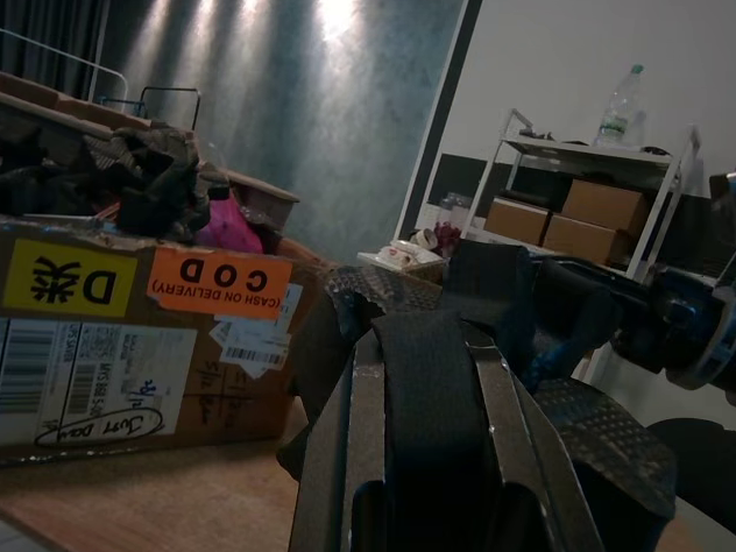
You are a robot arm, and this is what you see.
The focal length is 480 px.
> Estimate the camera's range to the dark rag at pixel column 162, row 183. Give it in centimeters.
38.6 centimeters
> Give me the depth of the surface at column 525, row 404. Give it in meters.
0.075 meters
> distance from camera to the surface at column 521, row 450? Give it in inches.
2.6 inches
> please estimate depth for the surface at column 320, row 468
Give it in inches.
2.6 inches
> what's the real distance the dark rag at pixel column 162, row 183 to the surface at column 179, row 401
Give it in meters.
0.184 meters
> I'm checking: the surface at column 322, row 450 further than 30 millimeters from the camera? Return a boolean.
True
